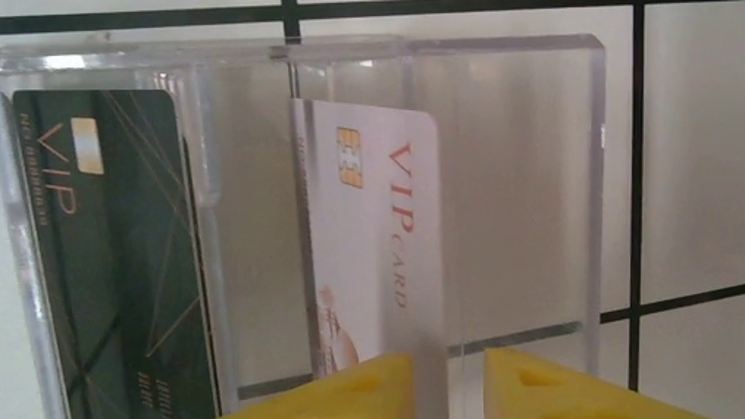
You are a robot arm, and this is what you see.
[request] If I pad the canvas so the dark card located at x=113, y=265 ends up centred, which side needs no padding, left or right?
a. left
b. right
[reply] b.
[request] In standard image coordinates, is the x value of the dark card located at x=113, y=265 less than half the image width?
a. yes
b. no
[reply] a.
